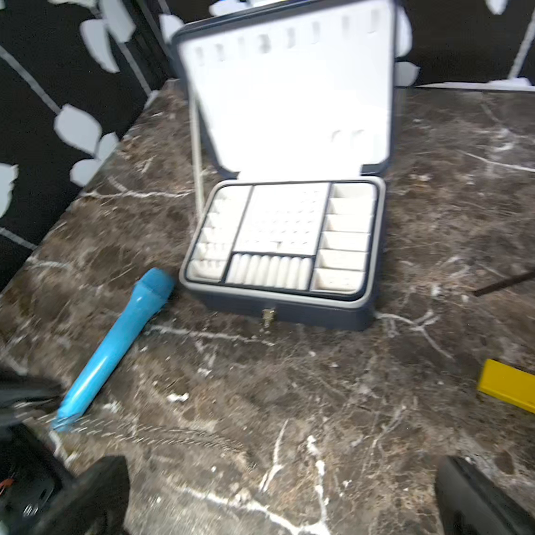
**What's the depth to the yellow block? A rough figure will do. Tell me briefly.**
Around 0.29 metres.

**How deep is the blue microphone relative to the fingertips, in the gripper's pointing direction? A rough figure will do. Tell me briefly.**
0.29 metres ahead.

